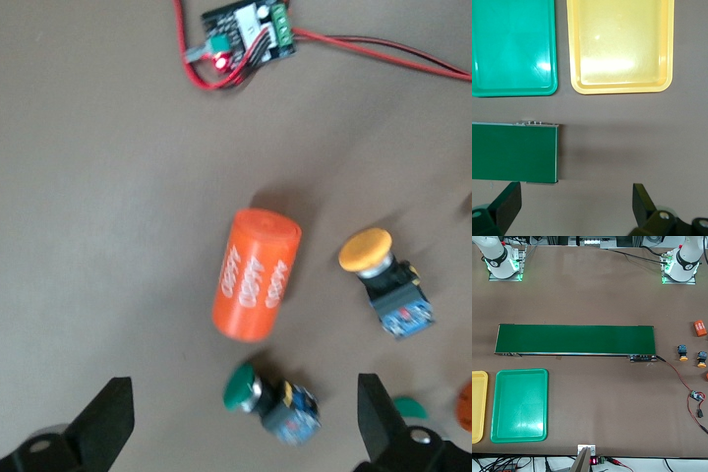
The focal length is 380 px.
my fingertips and the green button at x=270, y=401: how far apart? I need it in cm. -> 16.5 centimeters.
